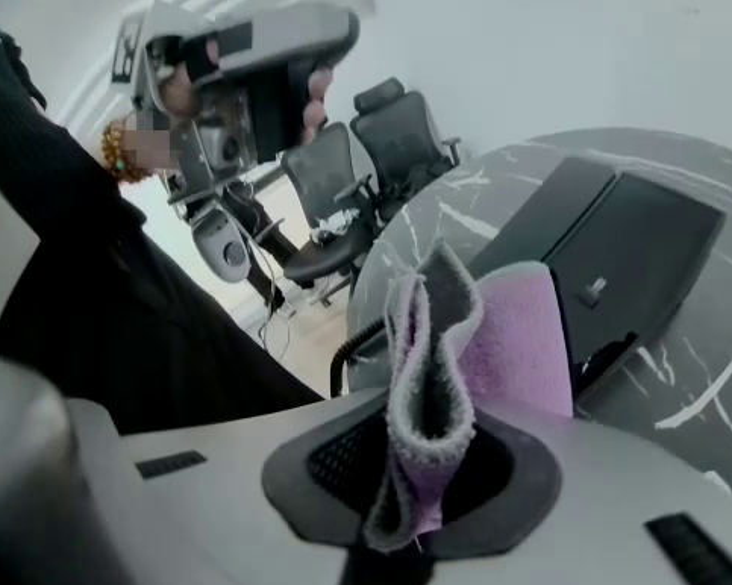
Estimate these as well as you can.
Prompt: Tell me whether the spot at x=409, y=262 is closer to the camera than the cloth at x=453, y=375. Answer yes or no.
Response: No

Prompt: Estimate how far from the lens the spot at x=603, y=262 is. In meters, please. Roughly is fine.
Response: 0.08 m

